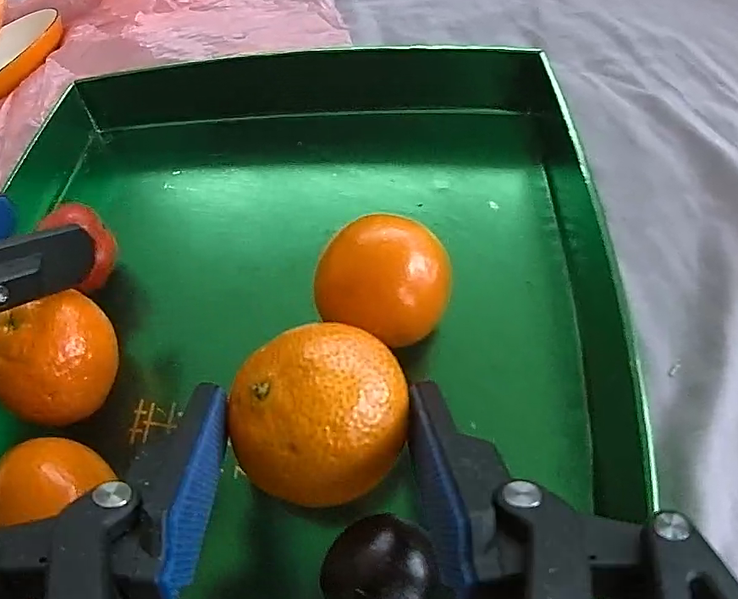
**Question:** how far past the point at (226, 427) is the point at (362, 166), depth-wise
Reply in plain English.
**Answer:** Something like 8.7 centimeters.

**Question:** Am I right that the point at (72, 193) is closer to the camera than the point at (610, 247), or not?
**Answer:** No

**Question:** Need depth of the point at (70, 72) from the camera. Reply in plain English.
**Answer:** Maybe 26.6 centimeters.

